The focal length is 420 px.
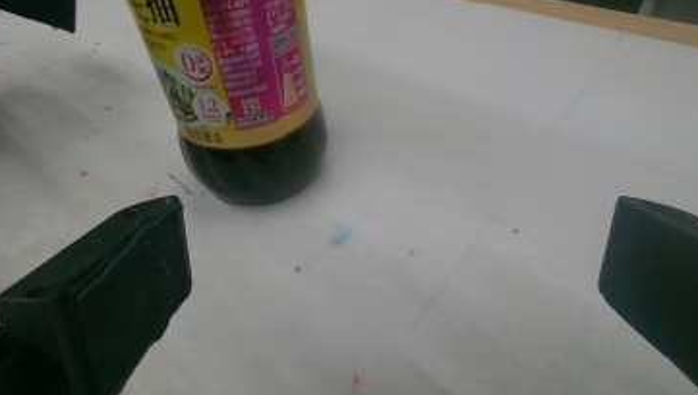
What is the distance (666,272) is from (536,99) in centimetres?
19.2

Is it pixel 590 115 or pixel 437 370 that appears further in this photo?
pixel 590 115

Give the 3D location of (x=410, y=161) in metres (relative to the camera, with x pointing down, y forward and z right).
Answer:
(-0.018, 0.206, 0.030)

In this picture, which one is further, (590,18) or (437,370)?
(590,18)

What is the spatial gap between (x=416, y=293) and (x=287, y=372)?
0.052 metres

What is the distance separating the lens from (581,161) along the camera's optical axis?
0.201 meters

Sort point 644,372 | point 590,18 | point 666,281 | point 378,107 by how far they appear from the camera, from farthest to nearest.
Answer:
point 590,18
point 378,107
point 644,372
point 666,281

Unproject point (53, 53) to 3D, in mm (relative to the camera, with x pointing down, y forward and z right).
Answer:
(-108, 318, -222)

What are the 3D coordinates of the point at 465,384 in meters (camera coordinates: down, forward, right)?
(0.057, 0.128, 0.036)

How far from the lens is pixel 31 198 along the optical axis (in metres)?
0.201

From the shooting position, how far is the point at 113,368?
6.2 cm

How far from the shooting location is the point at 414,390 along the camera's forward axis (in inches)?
5.04

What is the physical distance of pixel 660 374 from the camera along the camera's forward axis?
127mm

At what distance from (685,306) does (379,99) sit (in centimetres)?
19.9

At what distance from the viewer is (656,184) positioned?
18.7 centimetres

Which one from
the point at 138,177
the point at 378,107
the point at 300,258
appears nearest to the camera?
the point at 300,258

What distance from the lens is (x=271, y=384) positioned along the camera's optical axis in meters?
0.132

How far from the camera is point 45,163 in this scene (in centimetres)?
22.1

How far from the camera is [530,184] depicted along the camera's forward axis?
0.625 ft

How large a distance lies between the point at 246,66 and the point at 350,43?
0.179 metres

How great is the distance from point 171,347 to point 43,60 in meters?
0.278

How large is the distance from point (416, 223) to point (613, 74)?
184 mm

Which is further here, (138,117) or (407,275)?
(138,117)
